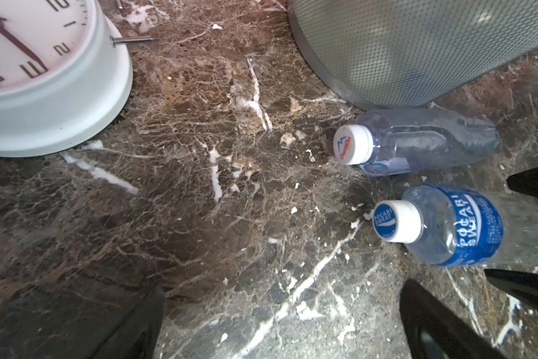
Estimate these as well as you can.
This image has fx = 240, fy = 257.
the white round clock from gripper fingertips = 0.161 meters
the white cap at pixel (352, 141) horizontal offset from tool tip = Right: 0.060 meters
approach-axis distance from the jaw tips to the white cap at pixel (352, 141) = 0.116 meters
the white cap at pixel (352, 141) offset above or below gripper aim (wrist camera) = Up: 0.010 meters
